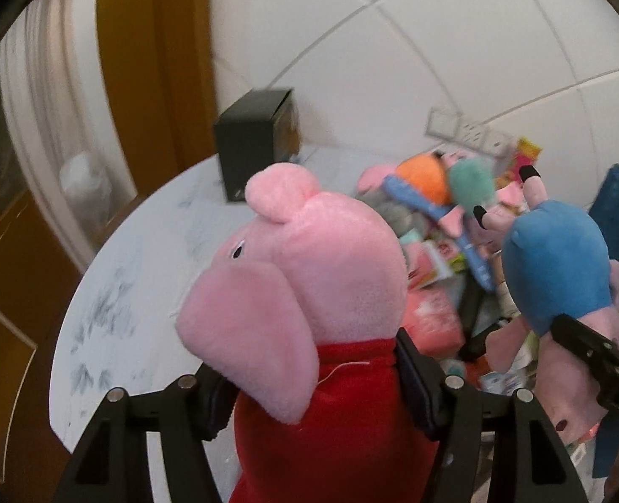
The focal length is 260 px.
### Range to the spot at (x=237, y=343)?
about 0.07 meters

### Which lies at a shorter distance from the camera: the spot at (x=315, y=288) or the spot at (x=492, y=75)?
the spot at (x=315, y=288)

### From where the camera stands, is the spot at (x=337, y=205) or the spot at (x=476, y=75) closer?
the spot at (x=337, y=205)

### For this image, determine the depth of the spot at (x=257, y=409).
about 0.08 meters

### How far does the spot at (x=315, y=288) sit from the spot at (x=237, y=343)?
about 0.04 meters

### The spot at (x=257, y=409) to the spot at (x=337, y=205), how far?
about 0.08 meters

